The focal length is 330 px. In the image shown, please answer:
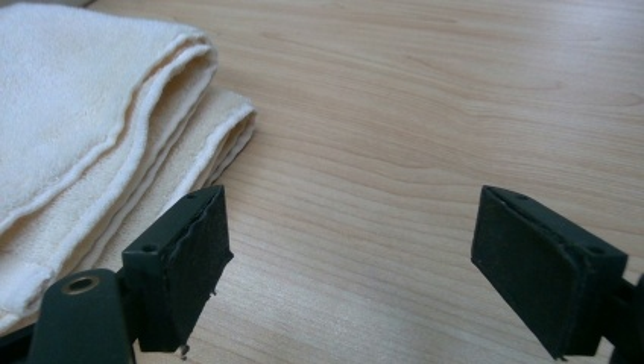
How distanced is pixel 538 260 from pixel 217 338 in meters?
0.112

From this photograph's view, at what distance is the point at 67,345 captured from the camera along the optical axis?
0.048 metres

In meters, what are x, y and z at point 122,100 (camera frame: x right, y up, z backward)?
(-0.087, 0.035, -0.144)

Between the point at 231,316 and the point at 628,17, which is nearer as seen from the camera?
the point at 231,316

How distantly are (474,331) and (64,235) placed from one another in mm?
156

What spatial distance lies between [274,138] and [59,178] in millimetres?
101

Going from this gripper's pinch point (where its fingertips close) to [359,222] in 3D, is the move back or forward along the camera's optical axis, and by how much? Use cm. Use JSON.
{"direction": "forward", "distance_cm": 4.2}

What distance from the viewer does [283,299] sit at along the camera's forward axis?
0.135 meters

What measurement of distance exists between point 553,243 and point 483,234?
2.3 centimetres

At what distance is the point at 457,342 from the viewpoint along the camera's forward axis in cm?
12.1

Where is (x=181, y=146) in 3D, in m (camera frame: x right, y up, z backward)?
(-0.065, 0.017, -0.154)

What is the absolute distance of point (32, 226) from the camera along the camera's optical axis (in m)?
0.121

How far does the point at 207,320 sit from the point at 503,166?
6.20 inches

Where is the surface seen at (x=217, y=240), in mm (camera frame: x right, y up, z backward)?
(-28, -16, -89)

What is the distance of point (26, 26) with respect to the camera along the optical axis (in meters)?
0.172

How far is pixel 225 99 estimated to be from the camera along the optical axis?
0.173 metres

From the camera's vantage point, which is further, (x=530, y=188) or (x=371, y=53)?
(x=371, y=53)

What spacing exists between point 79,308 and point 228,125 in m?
0.120

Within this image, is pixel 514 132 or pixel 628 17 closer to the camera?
pixel 514 132

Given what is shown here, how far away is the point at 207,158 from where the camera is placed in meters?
0.153

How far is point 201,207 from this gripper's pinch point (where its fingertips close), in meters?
0.049

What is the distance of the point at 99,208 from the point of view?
12.6cm

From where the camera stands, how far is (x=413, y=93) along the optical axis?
8.14 inches

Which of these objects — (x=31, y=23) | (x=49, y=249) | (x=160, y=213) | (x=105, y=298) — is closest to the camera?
(x=105, y=298)

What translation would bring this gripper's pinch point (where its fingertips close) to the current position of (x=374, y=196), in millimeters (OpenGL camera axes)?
(17, -1, -50)

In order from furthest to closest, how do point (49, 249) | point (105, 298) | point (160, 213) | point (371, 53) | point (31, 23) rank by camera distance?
1. point (371, 53)
2. point (31, 23)
3. point (160, 213)
4. point (49, 249)
5. point (105, 298)

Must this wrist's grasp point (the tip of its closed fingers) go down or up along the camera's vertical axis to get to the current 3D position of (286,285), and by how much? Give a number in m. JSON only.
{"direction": "down", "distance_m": 0.037}
